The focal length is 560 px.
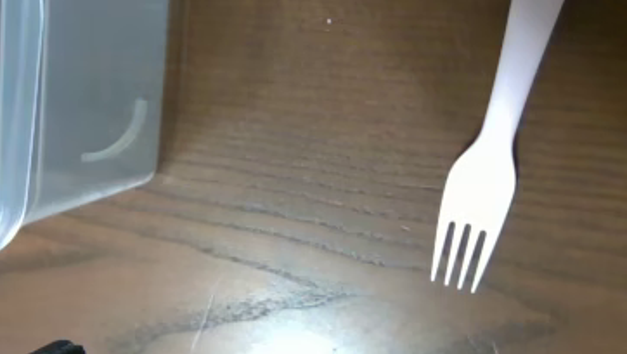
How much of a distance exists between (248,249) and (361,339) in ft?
0.197

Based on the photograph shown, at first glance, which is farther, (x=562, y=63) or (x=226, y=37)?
(x=226, y=37)

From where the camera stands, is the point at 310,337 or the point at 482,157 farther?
the point at 310,337

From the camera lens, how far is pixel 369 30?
0.219 m

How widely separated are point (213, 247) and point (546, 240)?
0.444ft

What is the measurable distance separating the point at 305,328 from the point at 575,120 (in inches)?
5.35

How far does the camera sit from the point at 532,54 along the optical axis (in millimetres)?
204

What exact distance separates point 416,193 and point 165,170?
10.6 centimetres

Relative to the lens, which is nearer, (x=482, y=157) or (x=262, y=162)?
(x=482, y=157)

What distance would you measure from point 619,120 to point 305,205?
12.4 centimetres

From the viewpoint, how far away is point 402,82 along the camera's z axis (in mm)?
218

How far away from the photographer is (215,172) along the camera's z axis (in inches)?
9.38

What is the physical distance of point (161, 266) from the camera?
0.248 meters

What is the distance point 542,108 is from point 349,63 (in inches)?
3.00

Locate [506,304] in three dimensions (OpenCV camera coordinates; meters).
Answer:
(0.076, 0.050, 0.216)

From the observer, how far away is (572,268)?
20.9 cm

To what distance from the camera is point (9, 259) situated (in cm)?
26.4

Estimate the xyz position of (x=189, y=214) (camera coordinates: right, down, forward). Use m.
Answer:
(-0.052, 0.016, 0.243)

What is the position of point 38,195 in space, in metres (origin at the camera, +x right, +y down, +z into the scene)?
(-0.067, 0.005, 0.143)

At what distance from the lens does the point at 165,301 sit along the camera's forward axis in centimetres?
24.9

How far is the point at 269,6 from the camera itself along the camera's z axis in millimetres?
227
